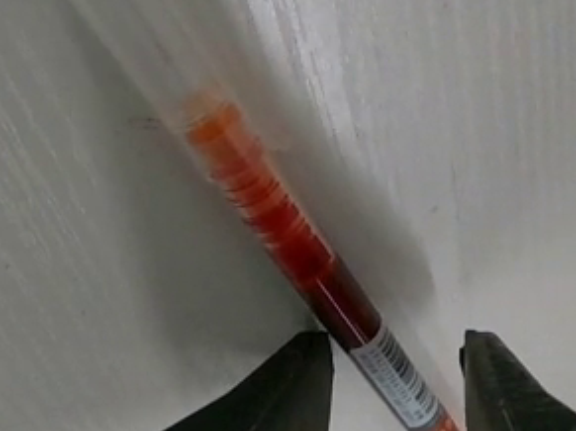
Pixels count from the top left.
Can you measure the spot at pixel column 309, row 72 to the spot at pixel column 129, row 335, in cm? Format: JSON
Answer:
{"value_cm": 5.3}
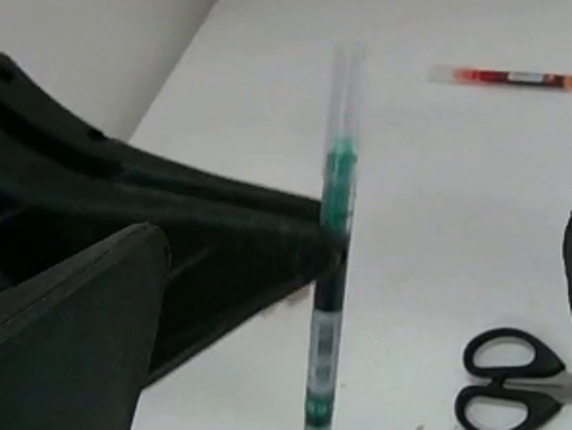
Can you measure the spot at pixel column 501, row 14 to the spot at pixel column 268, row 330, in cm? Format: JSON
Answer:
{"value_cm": 31.0}
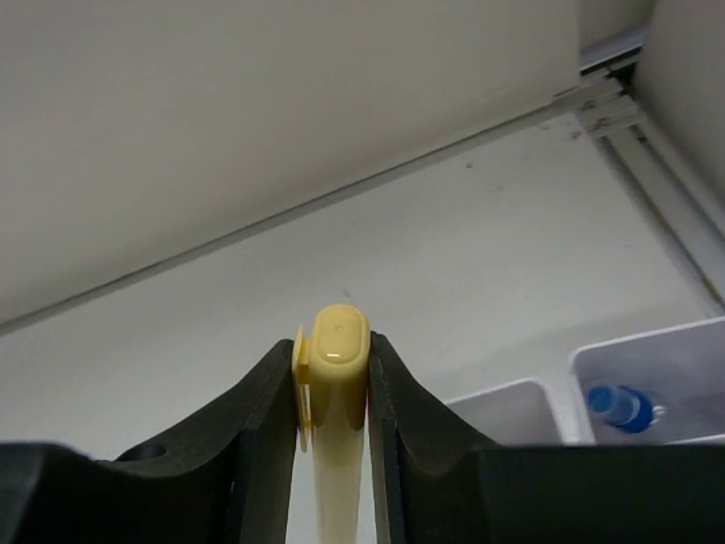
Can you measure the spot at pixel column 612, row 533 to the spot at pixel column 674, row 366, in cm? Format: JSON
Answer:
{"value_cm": 28.7}
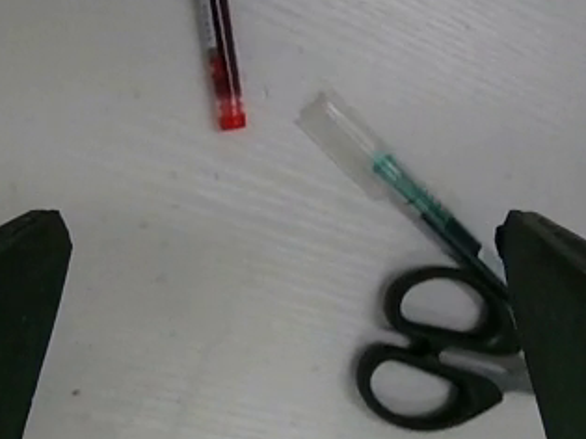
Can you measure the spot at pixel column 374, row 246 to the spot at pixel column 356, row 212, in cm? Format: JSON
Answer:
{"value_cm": 1.5}
